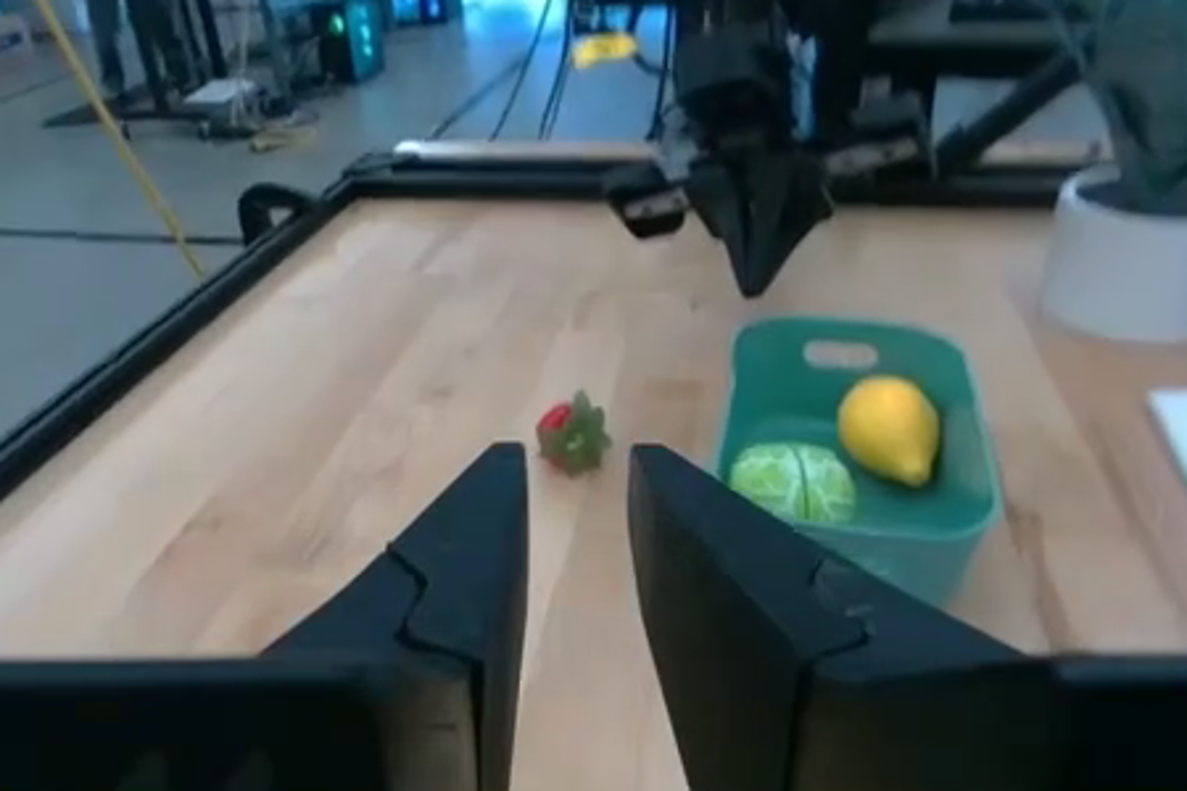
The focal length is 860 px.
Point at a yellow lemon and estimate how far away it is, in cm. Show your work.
Location: (887, 415)
Edge pixels: (874, 474), (905, 381)
Apparent size = sqrt((905 - 874)^2 + (474 - 381)^2) = 98 px
Actual size: about 4.5 cm
Distance = focal length * actual size / apparent size = 860 * 4.5 / 98 = 39.5 cm
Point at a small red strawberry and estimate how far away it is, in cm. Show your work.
Location: (571, 436)
Edge pixels: (549, 462), (601, 409)
Apparent size = sqrt((601 - 549)^2 + (462 - 409)^2) = 74 px
Actual size: about 3.7 cm
Distance = focal length * actual size / apparent size = 860 * 3.7 / 74 = 43.0 cm
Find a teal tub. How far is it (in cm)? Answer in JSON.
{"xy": [811, 380], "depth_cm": 43.9}
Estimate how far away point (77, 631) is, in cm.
36.5
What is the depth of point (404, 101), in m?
4.405
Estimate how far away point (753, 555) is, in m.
0.075
